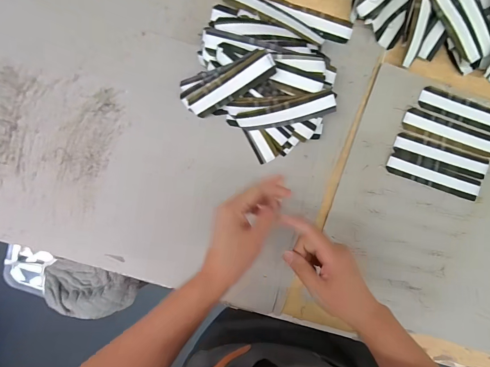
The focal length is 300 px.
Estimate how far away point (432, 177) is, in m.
0.448
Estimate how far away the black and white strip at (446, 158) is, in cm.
45.6
